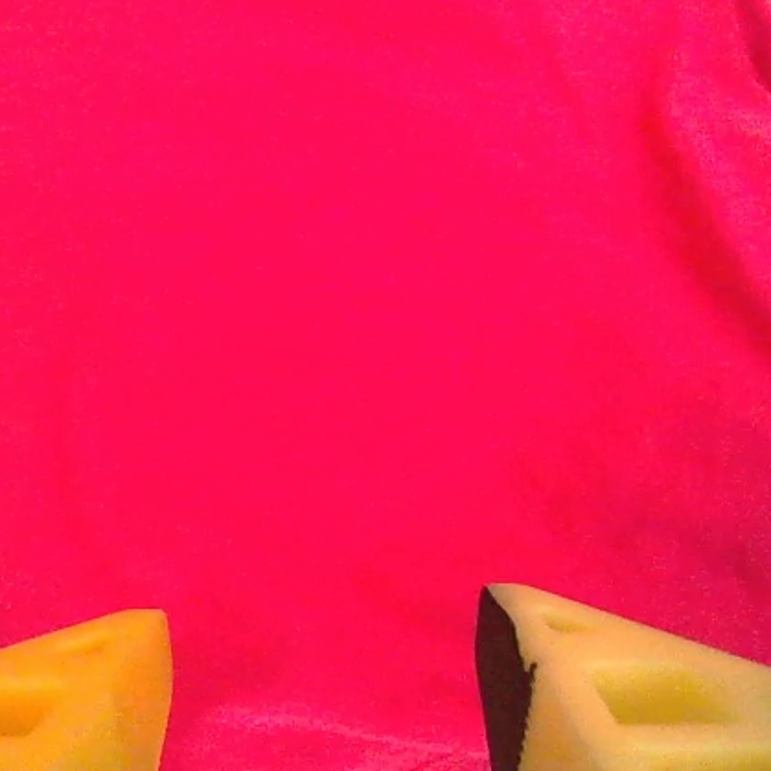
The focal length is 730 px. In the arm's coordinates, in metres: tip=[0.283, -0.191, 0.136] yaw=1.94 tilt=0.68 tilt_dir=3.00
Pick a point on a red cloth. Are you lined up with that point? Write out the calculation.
Red cloth: pixel (287, 282)
Going straight down, the gripper lands at: (175, 536)
Gap right in the picture ≈ 0.033 m
Gap up in the picture ≈ 0.074 m
Picture right, in the arm's axes = (cos(yaw), sin(yaw)) = (cos(1.94), sin(1.94)) = (-0.361, 0.933)
Picture up, in the arm's axes = (-sin(yaw), cos(yaw)) = (-0.933, -0.361)
Move = gap right × picture right + gap up × picture up = 0.033 × (-0.361, 0.933) + 0.074 × (-0.933, -0.361) = (-0.081, 0.004) m
Target = tip + move = (0.283, -0.191) + (-0.081, 0.004) = (0.202, -0.187) m
Distance to move = √((-0.081)² + 0.004²) = 0.081 m
Lined up (within 0.02 m)? 0.081 ≥ 0.02, so no
